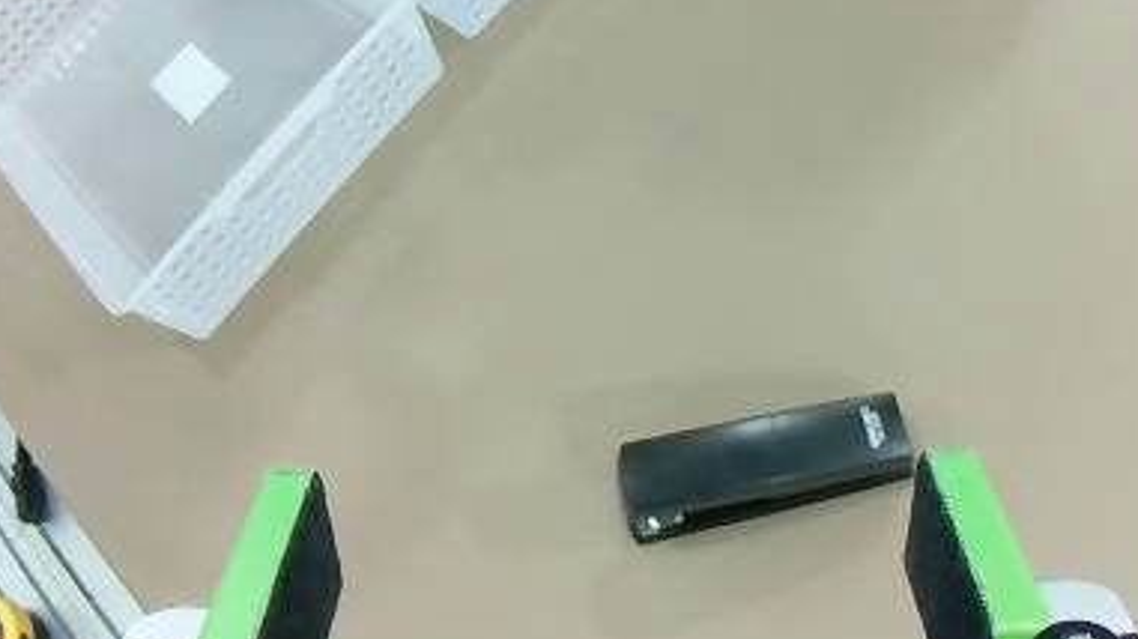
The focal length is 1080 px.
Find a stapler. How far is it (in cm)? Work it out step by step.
Location: (772, 467)
Opposite edges: (619, 496), (906, 439)
Apparent size = sqrt((906 - 619)^2 + (496 - 439)^2) = 293 px
Real size: about 11.3 cm
Depth = focal length * real size / apparent size = 1080 * 11.3 / 293 = 41.7 cm
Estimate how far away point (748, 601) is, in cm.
41.8
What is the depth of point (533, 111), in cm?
54.8
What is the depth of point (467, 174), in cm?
54.1
